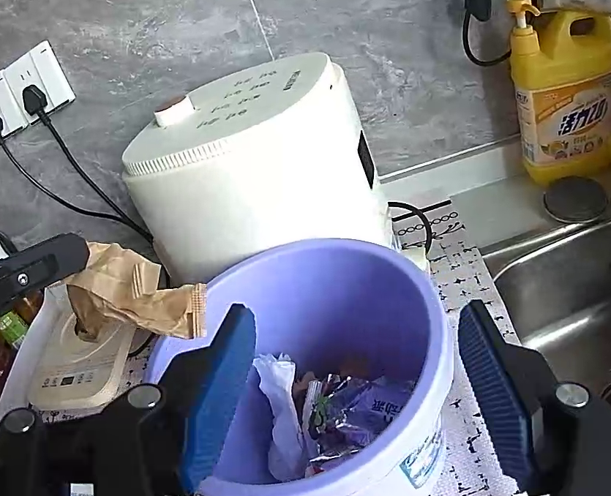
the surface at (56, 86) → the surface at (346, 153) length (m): 0.398
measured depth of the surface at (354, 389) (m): 0.316
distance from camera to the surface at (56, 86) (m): 0.484
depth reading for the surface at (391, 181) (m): 0.579
